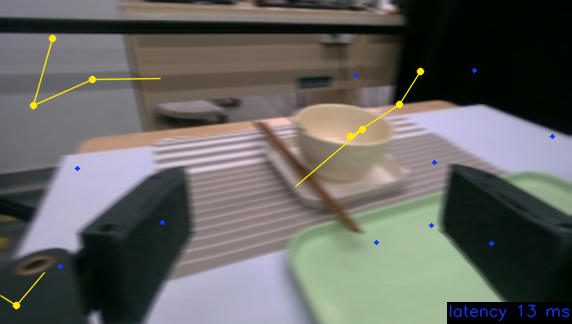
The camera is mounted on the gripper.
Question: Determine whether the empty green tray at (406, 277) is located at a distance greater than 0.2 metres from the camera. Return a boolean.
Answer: True

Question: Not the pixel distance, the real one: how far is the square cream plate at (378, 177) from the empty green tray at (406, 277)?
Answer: 0.152 metres.

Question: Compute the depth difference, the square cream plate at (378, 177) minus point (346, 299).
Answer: 0.151 metres.

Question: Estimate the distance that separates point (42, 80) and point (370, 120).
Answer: 1.312 metres.

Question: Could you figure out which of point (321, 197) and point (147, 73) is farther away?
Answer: Point (147, 73).

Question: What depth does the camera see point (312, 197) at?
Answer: 0.302 metres.

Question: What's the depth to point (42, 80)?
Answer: 1.121 metres.

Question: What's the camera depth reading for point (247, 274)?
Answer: 0.236 metres.

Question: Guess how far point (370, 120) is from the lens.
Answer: 0.382 metres.

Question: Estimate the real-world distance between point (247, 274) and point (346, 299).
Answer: 0.079 metres.

